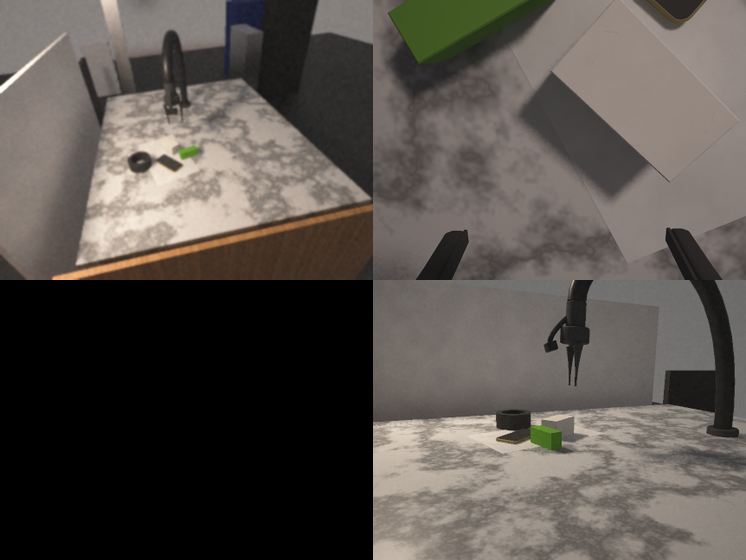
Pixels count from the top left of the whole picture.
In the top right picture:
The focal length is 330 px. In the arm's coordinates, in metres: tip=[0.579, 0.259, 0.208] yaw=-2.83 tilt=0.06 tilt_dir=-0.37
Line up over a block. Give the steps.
Block: at (454, 23)
Going straight down, the gripper lands at: (574, 124)
Gap right in the image: about -0.068 m
Gap up in the image: about 0.070 m
Image right, in the arm's axes = (cos(yaw), sin(yaw)) = (cos(-2.83), sin(-2.83)) = (-0.952, -0.307)
Image up, in the arm's axes = (-sin(yaw), cos(yaw)) = (0.307, -0.952)
Move = gap right * image right + gap up * image up = -0.068 * (-0.952, -0.307) + 0.070 * (0.307, -0.952) = (0.086, -0.046) m
New position = tip + move = (0.579, 0.259) + (0.086, -0.046) = (0.665, 0.213) m
Length of the move = sqrt(0.086^2 + (-0.046)^2) = 0.098 m
Lined up already (within 0.02 m)? 0.098 >= 0.02, so no
